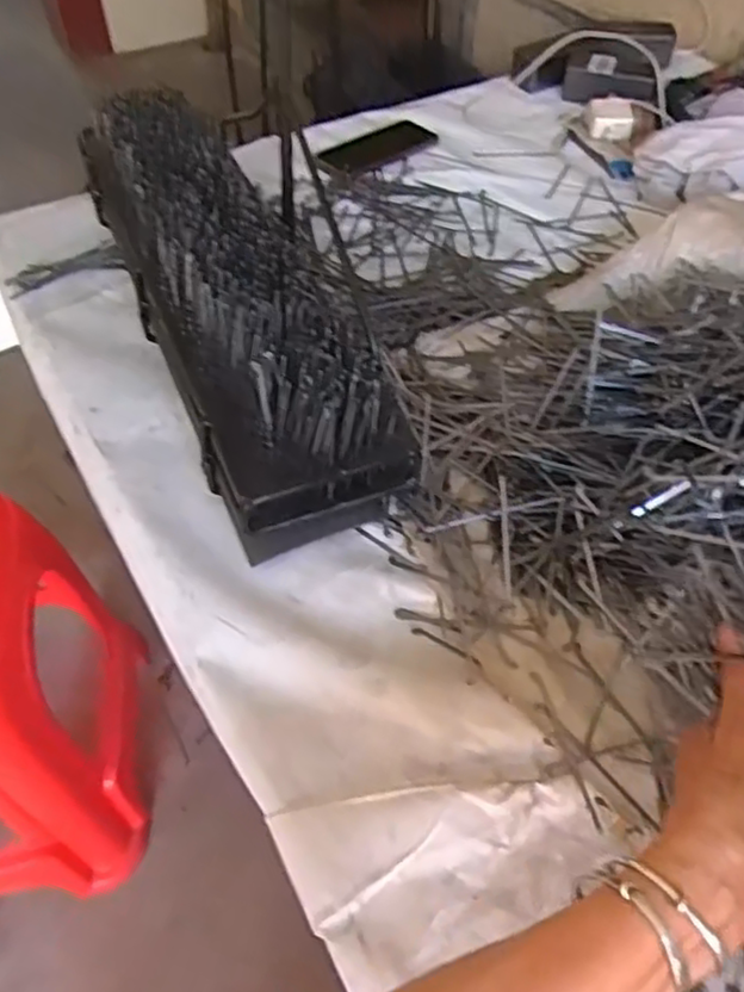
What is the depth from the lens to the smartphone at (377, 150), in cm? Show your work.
Edge pixels: (322, 170), (429, 130)
True span across the view ≈ 14.8 cm
Span in pixels = √((429 − 322)² + (170 − 130)²) = 114 px
Focal length ≈ 780 px
Depth = focal length × true span ÷ span in pixels = 780 × 14.8 ÷ 114 = 101.3 cm
